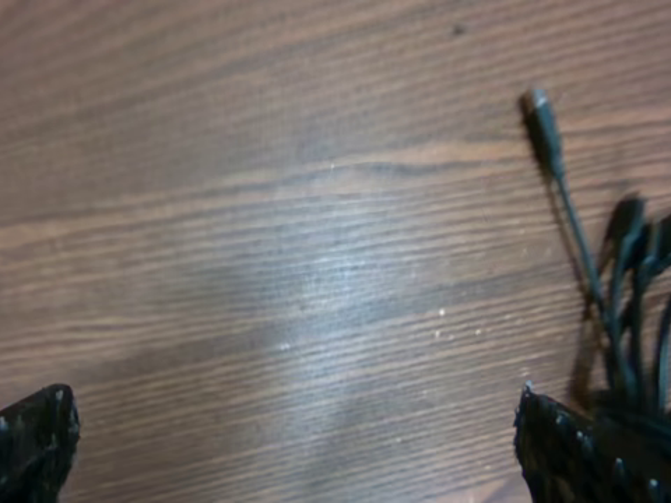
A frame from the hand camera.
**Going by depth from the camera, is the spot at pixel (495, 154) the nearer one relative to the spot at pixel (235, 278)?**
no

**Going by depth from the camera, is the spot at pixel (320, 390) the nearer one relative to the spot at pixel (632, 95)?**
yes

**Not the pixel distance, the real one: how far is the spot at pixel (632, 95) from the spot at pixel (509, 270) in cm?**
12.9 centimetres

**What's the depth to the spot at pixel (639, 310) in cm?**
21.5 centimetres

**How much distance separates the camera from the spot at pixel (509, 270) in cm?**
23.1 centimetres

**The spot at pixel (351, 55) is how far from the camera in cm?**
24.0 centimetres

